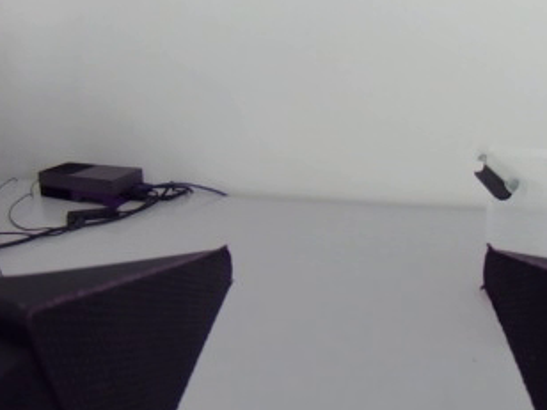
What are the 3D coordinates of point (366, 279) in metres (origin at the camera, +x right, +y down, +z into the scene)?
(0.116, 0.097, 0.500)

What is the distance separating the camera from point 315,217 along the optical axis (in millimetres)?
726

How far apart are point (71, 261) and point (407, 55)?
68.0 centimetres

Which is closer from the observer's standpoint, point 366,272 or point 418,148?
point 366,272

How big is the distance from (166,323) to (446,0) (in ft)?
2.51

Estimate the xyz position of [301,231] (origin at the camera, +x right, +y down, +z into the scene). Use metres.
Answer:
(0.045, 0.044, 0.669)

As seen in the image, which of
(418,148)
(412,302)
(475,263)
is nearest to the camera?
(412,302)

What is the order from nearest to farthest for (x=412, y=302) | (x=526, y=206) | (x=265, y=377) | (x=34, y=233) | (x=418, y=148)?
(x=526, y=206) → (x=265, y=377) → (x=412, y=302) → (x=34, y=233) → (x=418, y=148)

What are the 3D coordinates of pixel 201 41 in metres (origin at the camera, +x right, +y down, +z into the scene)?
(-0.162, -0.334, 0.788)

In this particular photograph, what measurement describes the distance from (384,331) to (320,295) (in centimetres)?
9.9

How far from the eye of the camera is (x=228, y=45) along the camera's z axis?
77.6 centimetres

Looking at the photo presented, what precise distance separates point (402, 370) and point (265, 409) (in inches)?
5.01

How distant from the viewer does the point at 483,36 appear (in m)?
0.64

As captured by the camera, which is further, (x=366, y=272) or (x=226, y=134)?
(x=226, y=134)

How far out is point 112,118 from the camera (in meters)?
0.90

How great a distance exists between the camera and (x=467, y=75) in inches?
26.27

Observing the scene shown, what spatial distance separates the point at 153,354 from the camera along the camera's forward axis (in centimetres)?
7.7

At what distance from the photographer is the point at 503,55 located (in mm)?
635

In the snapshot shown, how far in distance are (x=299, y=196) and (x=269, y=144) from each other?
0.12 metres

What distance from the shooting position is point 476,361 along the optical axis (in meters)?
0.33

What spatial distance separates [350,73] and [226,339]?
1.800 feet

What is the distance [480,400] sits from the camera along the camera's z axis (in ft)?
0.91

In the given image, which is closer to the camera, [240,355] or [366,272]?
[240,355]
